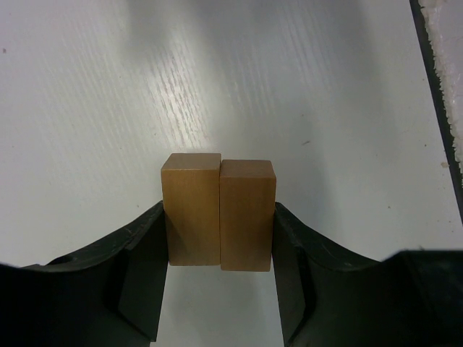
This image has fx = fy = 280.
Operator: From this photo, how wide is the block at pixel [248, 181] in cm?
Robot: 2.4 centimetres
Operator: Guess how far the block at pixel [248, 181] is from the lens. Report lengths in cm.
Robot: 12.2 centimetres
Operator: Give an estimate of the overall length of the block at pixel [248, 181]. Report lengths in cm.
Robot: 5.4 centimetres
